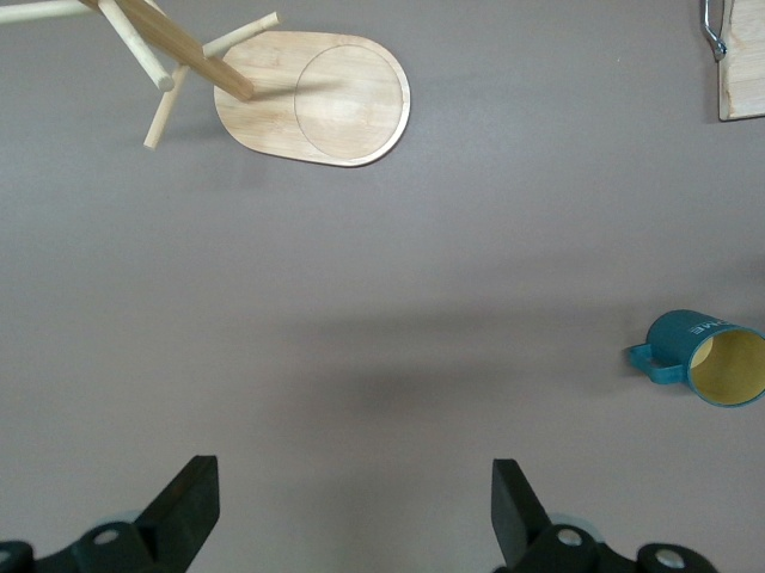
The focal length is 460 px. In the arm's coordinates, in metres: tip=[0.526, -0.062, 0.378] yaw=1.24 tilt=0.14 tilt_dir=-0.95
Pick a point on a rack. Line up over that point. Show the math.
Rack: pixel (318, 100)
Where the gripper would land: (404, 278)
Error right in the image ~ -0.090 m
Error up in the image ~ 0.200 m
Image right, in the arm's axes = (cos(yaw), sin(yaw)) = (cos(1.24), sin(1.24)) = (0.325, 0.946)
Image up, in the arm's axes = (-sin(yaw), cos(yaw)) = (-0.946, 0.325)
Move = error right * image right + error up * image up = -0.090 * (0.325, 0.946) + 0.200 * (-0.946, 0.325) = (-0.218, -0.020) m
Goal = tip + move = (0.526, -0.062) + (-0.218, -0.020) = (0.308, -0.082) m
Length of the move = sqrt((-0.218)**2 + (-0.020)**2) = 0.219 m
Lined up already (within 0.02 m)? 0.219 >= 0.02, so no
